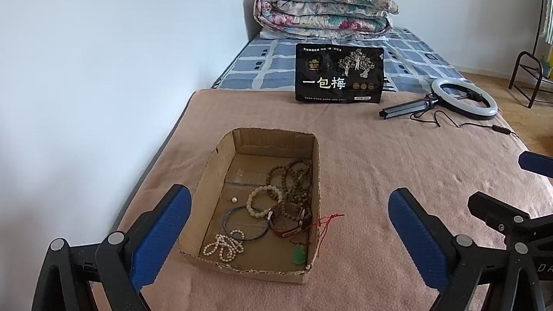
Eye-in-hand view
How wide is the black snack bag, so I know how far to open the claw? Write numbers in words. fifteen centimetres
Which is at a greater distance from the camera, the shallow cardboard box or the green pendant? the shallow cardboard box
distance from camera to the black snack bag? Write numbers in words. sixty-one centimetres
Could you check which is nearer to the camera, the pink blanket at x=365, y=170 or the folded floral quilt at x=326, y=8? the pink blanket
